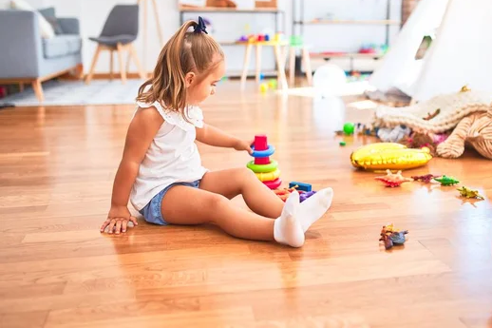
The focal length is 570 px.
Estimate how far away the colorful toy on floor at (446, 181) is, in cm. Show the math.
Edge pixels: (433, 178), (457, 184)
True size ≈ 7.7 cm
Apparent size = sqrt((457 - 433)^2 + (184 - 178)^2) = 25 px
Distance = focal length * true size / apparent size = 570 * 7.7 / 25 = 175.6 cm
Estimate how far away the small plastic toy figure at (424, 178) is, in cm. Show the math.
Edge pixels: (413, 180), (439, 177)
True size ≈ 8.5 cm
Apparent size = sqrt((439 - 413)^2 + (180 - 177)^2) = 26 px
Distance = focal length * true size / apparent size = 570 * 8.5 / 26 = 186.3 cm
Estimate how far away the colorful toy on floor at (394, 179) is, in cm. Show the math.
Edge pixels: (376, 177), (413, 180)
True size ≈ 11.8 cm
Apparent size = sqrt((413 - 376)^2 + (180 - 177)^2) = 37 px
Distance = focal length * true size / apparent size = 570 * 11.8 / 37 = 181.8 cm
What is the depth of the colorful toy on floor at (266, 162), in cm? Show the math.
Edge pixels: (258, 134), (271, 189)
True size ≈ 16.6 cm
Apparent size = sqrt((271 - 258)^2 + (189 - 134)^2) = 57 px
Distance = focal length * true size / apparent size = 570 * 16.6 / 57 = 166.0 cm
